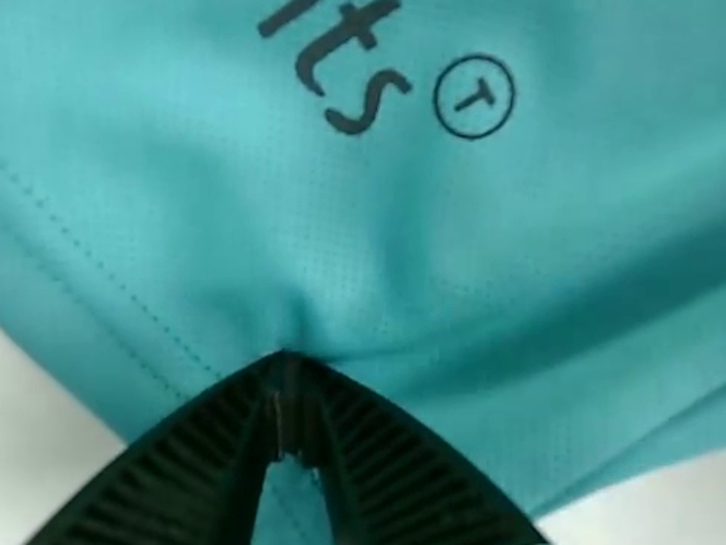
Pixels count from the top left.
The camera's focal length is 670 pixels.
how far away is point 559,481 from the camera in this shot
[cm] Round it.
12 centimeters
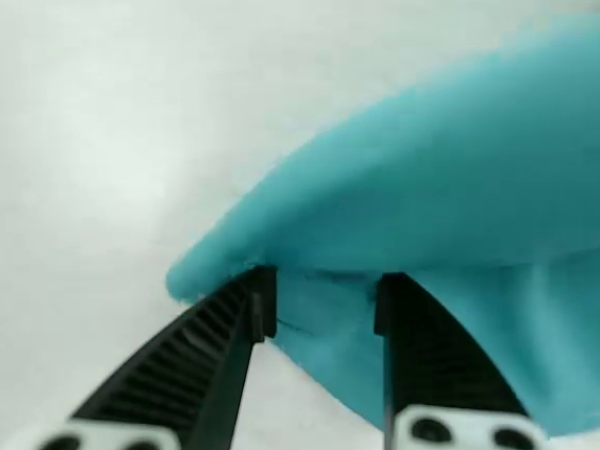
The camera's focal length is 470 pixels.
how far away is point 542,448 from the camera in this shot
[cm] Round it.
7 centimeters
